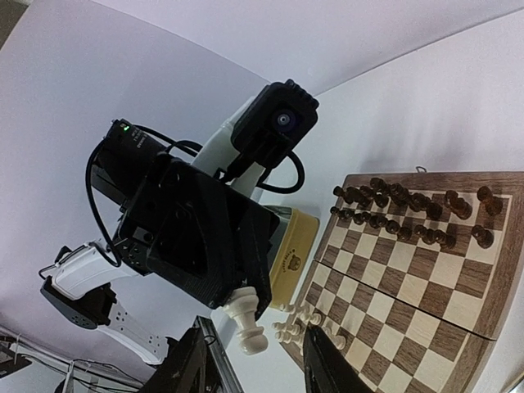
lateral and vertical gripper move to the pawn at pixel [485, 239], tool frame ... Right by 0.19 m, down by 0.02 m
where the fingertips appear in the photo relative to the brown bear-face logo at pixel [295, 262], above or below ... Below
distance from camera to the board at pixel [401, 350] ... 0.22 m
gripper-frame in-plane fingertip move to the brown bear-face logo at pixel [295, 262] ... Right by 0.07 m, down by 0.22 m
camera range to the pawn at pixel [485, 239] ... 0.18 m
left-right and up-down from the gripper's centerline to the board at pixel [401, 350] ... Right by 0.14 m, down by 0.14 m
